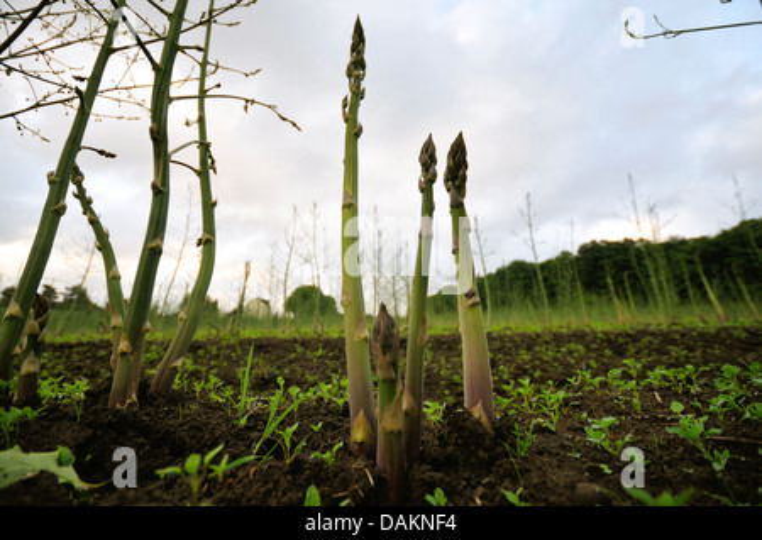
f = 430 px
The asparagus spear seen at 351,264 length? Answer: 0.265 metres
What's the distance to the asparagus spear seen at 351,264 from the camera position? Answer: 0.263 metres
